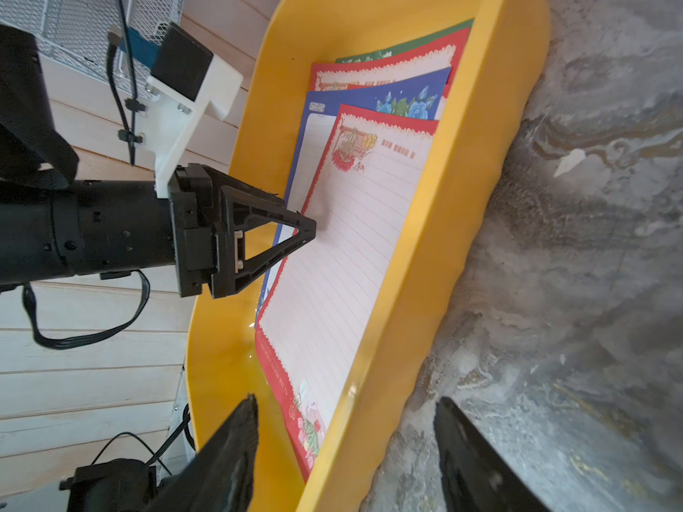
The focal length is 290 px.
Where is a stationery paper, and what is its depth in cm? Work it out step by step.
Position in the image: (316, 310)
Edge pixels: (280, 406), (389, 114)
Span in pixels = sqrt((389 - 280)**2 + (406 - 114)**2) = 312 px
Physical span ~ 24.6 cm
Depth = focal length * physical span / span in pixels = 290 * 24.6 / 312 = 22.9 cm
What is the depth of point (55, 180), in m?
0.152
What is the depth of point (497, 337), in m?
0.137
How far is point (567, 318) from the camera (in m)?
0.117
